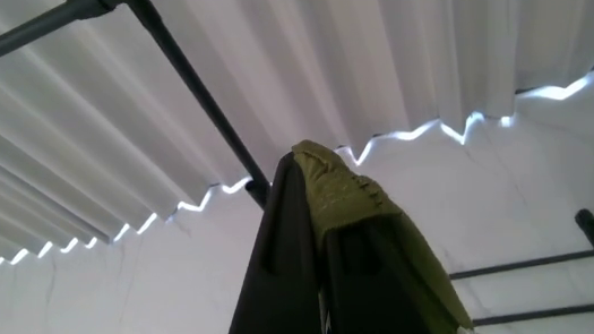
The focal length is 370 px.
<question>Say how far the surface at <543, 136> is from the surface at <33, 31>. Use m. No need to be exact. Just the number.</question>
<answer>1.5</answer>
<question>The surface at <132, 322> and the surface at <537, 210>: distance (m)? No need to be exact. Just the number.</question>
<answer>1.6</answer>
<question>If I'm looking through this camera, how far away is the surface at <132, 322> (m)? No need to be exact. Just the number.</question>
<answer>1.5</answer>
